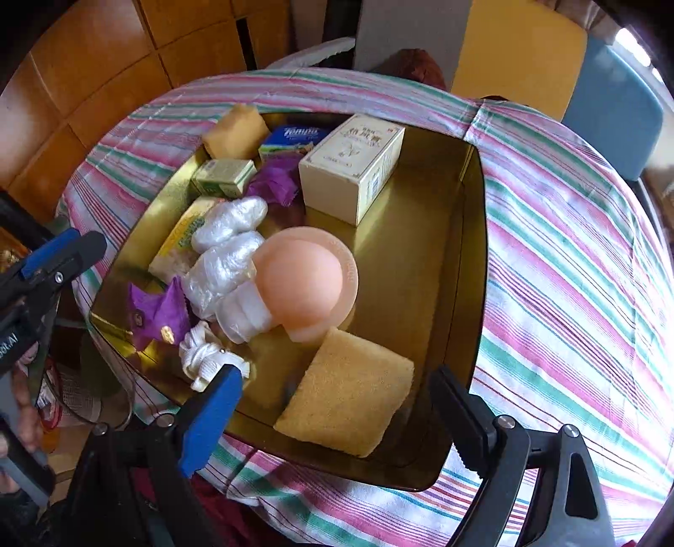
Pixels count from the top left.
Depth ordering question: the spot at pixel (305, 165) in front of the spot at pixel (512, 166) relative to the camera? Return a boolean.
True
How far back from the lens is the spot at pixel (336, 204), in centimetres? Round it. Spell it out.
Twenty centimetres.
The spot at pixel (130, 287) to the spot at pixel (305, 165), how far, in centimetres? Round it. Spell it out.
Seventeen centimetres.
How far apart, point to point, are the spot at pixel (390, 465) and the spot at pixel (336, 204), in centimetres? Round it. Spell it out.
Twenty centimetres.
